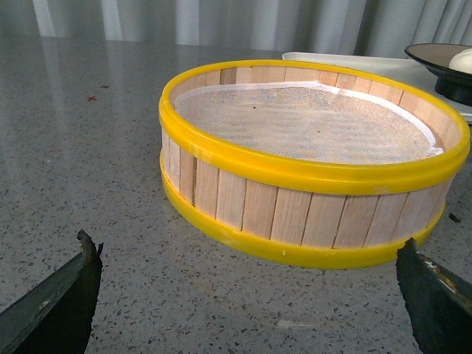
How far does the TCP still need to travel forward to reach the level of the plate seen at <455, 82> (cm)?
33.7 centimeters
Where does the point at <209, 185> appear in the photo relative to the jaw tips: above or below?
above
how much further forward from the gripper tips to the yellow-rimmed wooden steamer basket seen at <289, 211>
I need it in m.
0.082 meters
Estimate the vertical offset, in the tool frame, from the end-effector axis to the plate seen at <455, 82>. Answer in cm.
down by 3.4 centimeters
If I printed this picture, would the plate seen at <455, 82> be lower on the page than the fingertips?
no
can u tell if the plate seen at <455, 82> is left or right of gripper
right
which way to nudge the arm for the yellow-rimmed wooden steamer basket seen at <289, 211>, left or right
right
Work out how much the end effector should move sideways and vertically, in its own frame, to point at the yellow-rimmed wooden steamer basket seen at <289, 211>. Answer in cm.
right by 3.2 centimeters and down by 3.9 centimeters
